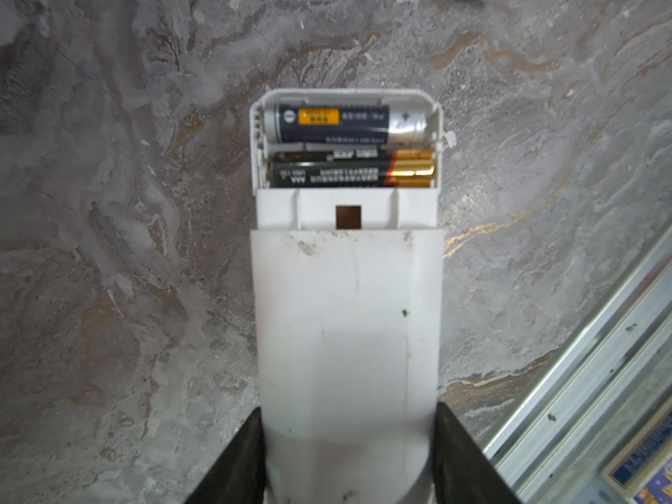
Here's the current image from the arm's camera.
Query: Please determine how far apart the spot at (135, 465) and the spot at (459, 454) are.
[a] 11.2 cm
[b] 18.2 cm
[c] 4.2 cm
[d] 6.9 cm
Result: b
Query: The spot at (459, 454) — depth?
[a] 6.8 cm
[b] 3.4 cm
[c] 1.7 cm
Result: a
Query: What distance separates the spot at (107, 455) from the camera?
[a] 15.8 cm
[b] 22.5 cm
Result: a
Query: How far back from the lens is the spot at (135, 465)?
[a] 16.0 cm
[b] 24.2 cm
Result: a
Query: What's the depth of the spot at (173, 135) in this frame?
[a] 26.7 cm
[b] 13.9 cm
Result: b
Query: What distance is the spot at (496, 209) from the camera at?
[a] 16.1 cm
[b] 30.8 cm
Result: a
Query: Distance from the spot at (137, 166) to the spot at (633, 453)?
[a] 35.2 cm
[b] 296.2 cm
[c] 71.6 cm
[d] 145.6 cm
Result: a
